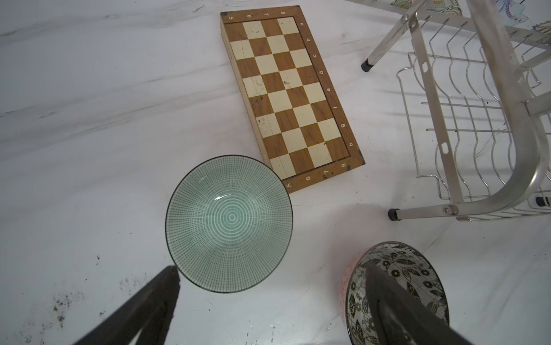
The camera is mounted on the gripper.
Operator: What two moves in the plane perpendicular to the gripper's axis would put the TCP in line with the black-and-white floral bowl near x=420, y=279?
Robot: The sideways and vertical offset from the gripper's axis to the black-and-white floral bowl near x=420, y=279 is 17.0cm right and 11.8cm down.
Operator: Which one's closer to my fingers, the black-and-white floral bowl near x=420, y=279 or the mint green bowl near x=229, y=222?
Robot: Between the black-and-white floral bowl near x=420, y=279 and the mint green bowl near x=229, y=222, the end effector is closest to the mint green bowl.
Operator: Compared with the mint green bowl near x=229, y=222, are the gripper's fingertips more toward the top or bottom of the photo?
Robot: The gripper's fingertips are closer to the bottom edge than the mint green bowl near x=229, y=222.
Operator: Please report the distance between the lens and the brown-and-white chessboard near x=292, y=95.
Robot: The brown-and-white chessboard near x=292, y=95 sits 25.1cm from the camera.
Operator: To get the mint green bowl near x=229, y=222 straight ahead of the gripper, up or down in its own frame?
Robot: For pointing at the mint green bowl near x=229, y=222, the required vertical shift in the gripper frame is down.
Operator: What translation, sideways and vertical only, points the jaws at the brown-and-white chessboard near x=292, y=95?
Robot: Lining up the fingers on the brown-and-white chessboard near x=292, y=95 means moving them 2.9cm right and 5.3cm up.
